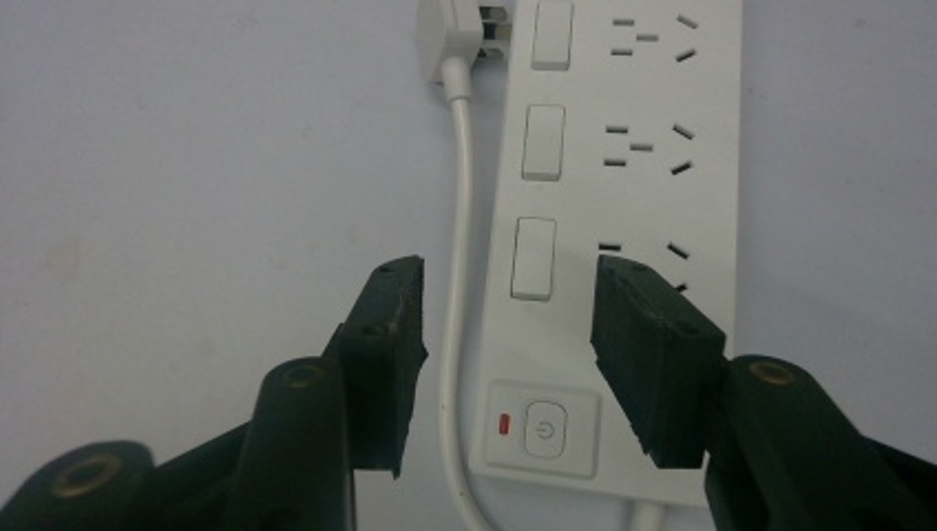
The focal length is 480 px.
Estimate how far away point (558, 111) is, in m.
0.17
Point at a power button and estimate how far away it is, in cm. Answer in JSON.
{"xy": [544, 425], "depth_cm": 15.9}
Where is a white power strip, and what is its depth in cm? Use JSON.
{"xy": [619, 171], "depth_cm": 16.9}
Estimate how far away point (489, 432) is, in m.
0.16
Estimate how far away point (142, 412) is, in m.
0.21
